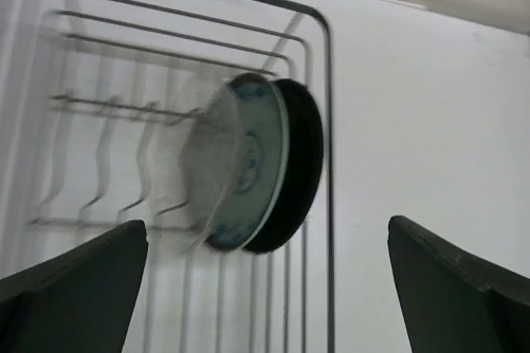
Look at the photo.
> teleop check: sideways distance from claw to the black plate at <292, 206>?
14 mm right.
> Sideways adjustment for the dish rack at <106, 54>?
166 mm left.
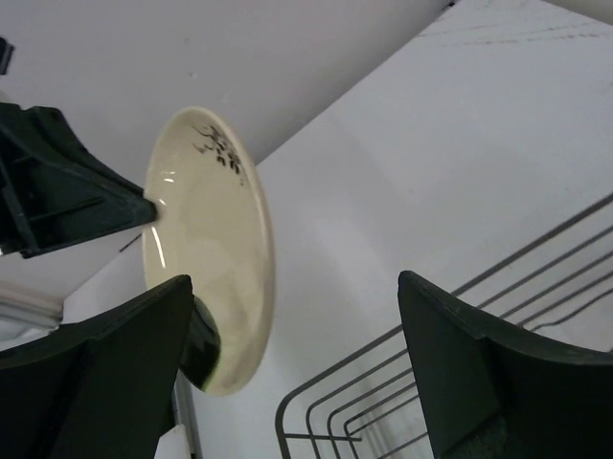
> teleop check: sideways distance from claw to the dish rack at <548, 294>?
228 mm right.
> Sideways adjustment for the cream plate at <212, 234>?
50 mm left.
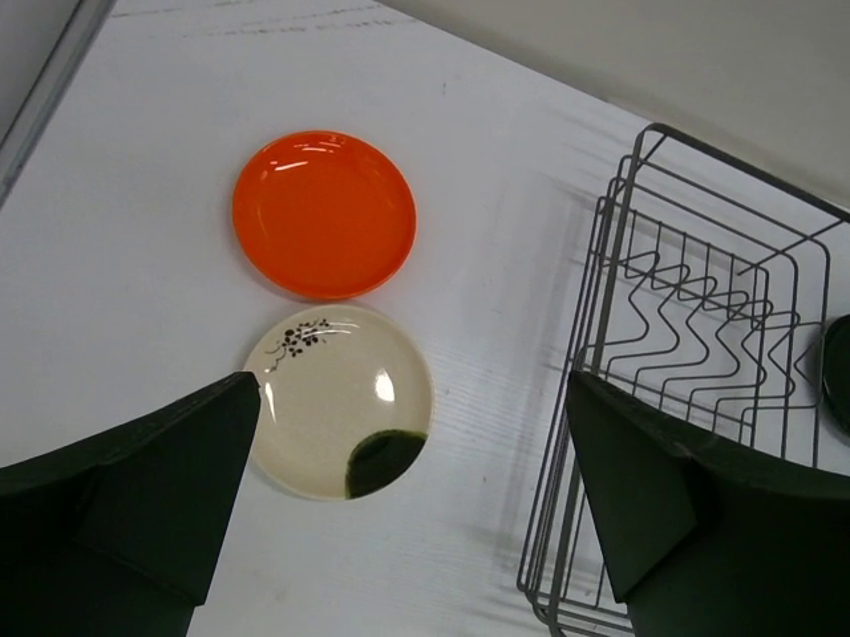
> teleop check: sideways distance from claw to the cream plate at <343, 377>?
62 mm left.
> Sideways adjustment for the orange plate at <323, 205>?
83 mm left.
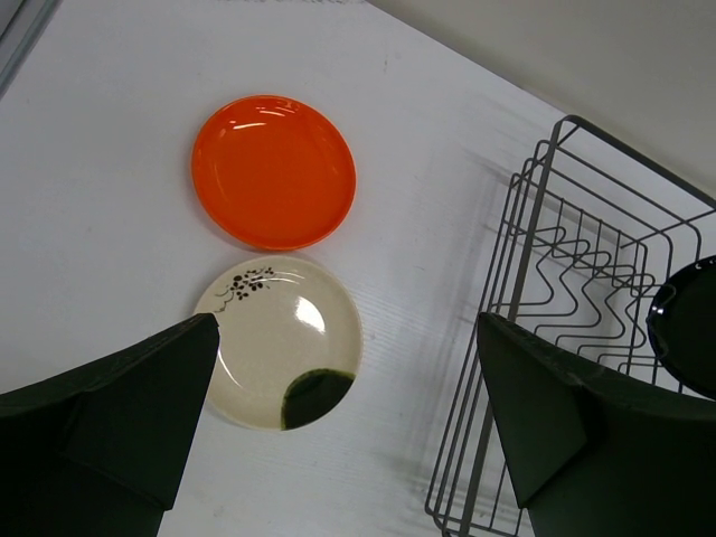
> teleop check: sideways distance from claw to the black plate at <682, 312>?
327 mm right.
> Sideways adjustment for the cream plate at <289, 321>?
59 mm left.
